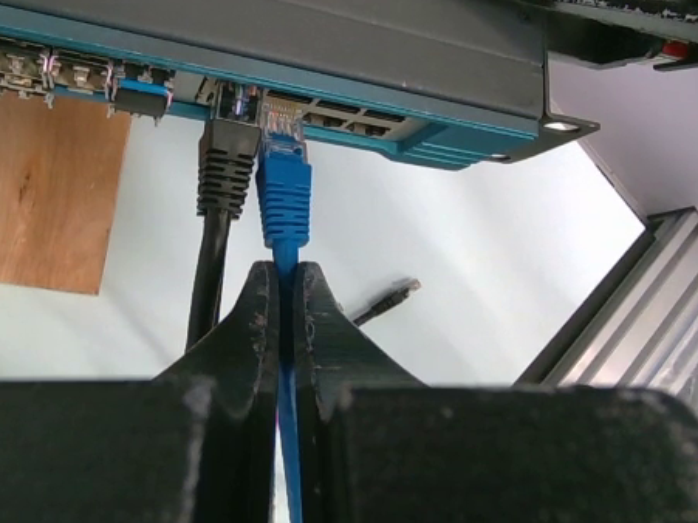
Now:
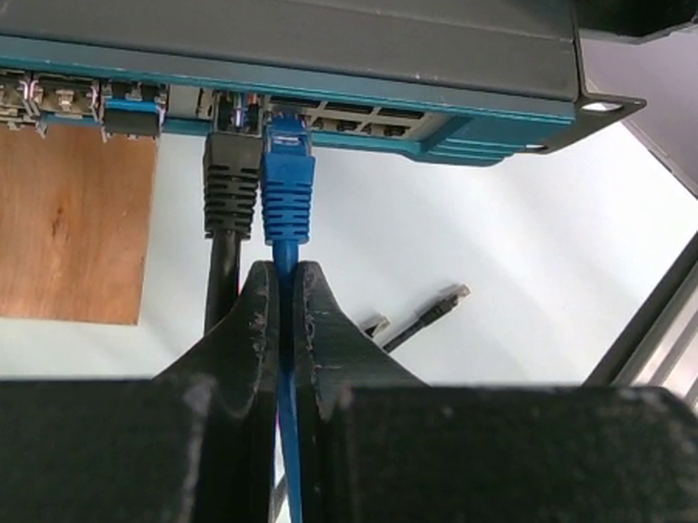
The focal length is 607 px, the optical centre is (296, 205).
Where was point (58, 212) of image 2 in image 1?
[26, 178]
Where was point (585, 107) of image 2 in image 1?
[548, 125]
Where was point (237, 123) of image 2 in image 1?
[237, 111]
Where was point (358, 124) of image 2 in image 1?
[343, 122]
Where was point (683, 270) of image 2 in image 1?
[617, 279]
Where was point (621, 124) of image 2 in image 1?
[576, 142]
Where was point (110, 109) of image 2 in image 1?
[122, 88]
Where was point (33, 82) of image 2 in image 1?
[52, 57]
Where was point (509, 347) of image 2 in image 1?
[453, 340]
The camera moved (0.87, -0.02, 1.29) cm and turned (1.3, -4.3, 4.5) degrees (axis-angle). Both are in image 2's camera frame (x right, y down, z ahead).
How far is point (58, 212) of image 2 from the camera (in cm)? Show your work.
Same point in image 1: (26, 178)
Lens distortion: small
With the camera's turn undone = (26, 178) rotated by (-1.3, 4.3, -4.5) degrees = (78, 211)
Shift in x = 78 - 58 = 20 px
Pixels from centre = 78 - 296 = -218 px
Depth = (focal length * move right - pixels from centre * move ahead) / shift = (607 * 0.87 - (-218) * 1.29) / 20 = (528.09 - (-281.22)) / 20 = 809.31 / 20 = 40.5 cm
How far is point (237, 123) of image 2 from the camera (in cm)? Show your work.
Same point in image 1: (237, 111)
Lens distortion: small
With the camera's turn undone = (237, 111) rotated by (-1.3, 4.3, -4.5) degrees = (276, 129)
Shift in x = 276 - 237 = 39 px
Pixels from centre = 276 - 296 = -20 px
Depth = (focal length * move right - pixels from centre * move ahead) / shift = (607 * 0.87 - (-20) * 1.29) / 39 = (528.09 - (-25.8)) / 39 = 553.89 / 39 = 14.2 cm
